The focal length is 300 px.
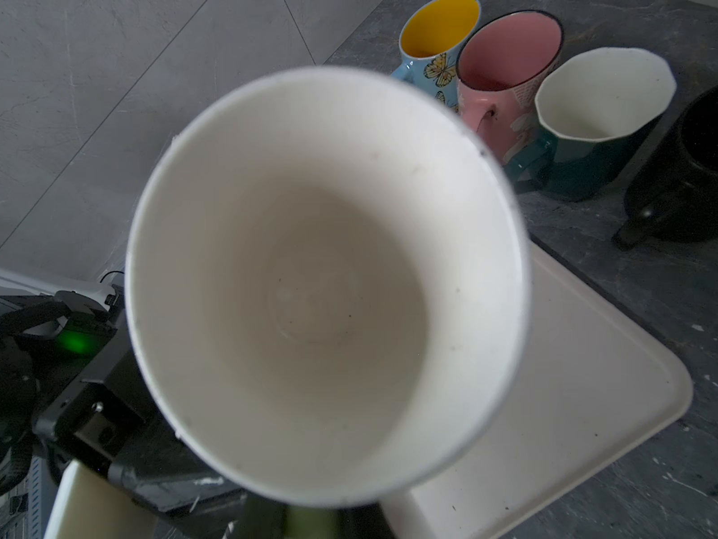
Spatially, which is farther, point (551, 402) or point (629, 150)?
point (551, 402)

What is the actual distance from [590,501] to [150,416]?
1.143 feet

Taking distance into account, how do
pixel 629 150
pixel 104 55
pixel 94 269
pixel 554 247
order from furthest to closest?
1. pixel 94 269
2. pixel 104 55
3. pixel 554 247
4. pixel 629 150

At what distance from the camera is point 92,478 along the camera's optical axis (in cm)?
11.9

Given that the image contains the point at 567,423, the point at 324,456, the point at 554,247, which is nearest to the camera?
the point at 324,456

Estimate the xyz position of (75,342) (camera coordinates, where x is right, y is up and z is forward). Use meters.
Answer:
(-0.181, -0.044, 0.167)

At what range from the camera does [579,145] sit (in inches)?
10.66

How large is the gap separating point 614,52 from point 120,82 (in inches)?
25.54

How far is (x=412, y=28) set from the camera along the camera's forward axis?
0.374 metres

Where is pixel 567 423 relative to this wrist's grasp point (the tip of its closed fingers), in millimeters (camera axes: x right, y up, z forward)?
(199, -79, 210)

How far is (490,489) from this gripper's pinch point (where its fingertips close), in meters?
0.287

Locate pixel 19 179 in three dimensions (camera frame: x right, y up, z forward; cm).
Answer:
(-59.7, 15.0, 44.6)

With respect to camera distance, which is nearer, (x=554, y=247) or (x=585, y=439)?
(x=585, y=439)

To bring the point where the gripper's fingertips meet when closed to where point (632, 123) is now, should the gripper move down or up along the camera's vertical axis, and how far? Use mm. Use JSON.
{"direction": "up", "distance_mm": 162}

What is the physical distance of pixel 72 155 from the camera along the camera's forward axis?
1.558ft

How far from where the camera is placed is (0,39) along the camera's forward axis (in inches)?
13.65

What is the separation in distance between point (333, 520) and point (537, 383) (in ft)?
1.035

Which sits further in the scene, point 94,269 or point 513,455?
point 94,269

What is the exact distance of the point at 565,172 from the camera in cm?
30.7

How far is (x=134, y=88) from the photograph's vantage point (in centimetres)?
47.5

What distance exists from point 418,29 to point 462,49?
3.49 inches

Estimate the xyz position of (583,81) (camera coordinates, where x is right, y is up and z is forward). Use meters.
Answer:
(0.192, 0.154, 0.299)

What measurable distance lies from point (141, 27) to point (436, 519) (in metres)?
0.734

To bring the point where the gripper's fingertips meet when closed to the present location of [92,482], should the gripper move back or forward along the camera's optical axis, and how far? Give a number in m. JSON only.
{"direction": "forward", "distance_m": 0.026}

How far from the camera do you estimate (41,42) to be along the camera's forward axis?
0.373 metres

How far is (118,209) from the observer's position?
0.581 m

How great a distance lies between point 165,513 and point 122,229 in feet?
2.310
